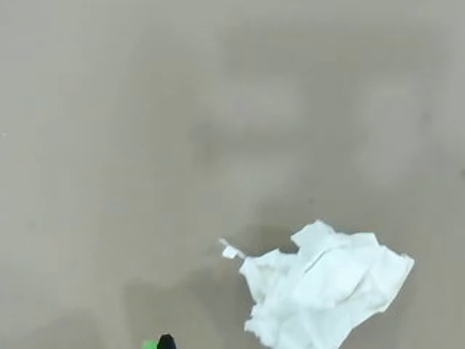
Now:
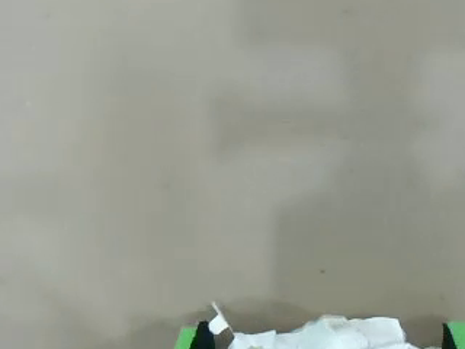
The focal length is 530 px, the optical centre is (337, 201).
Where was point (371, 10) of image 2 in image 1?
[347, 1]
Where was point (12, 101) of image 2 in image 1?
[55, 70]
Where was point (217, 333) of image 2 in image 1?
[231, 259]
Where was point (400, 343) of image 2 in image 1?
[376, 246]
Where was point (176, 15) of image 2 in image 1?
[198, 3]
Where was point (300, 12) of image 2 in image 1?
[293, 2]
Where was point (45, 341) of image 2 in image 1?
[71, 279]
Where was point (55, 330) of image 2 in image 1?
[81, 268]
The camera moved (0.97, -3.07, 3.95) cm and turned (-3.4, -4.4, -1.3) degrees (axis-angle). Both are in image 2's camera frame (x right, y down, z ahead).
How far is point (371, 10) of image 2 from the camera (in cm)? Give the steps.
Match in image 1: (347, 1)
Lens distortion: too large to triangulate
Depth by eye ~ 13.3 cm
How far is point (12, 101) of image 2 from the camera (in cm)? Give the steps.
Match in image 1: (55, 70)
Lens distortion: too large to triangulate
Depth by eye ~ 14.0 cm
